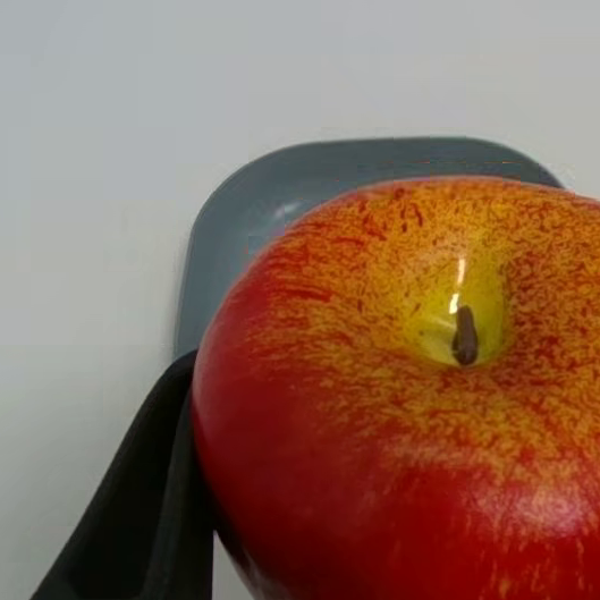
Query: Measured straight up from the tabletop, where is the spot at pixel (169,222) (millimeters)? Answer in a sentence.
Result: It's 0 millimetres up.
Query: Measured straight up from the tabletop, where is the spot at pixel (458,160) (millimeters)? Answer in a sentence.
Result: Its height is 18 millimetres.
